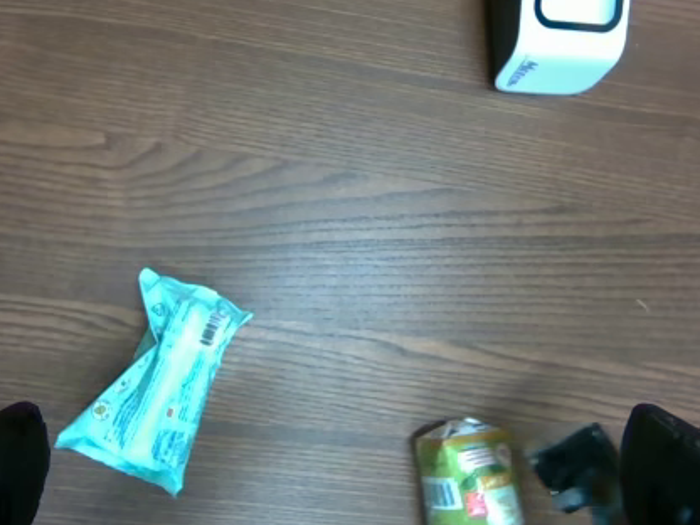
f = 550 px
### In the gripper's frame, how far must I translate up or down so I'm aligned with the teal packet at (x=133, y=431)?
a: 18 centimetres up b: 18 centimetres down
b

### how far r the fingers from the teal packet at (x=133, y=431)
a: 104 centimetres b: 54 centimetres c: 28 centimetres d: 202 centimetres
c

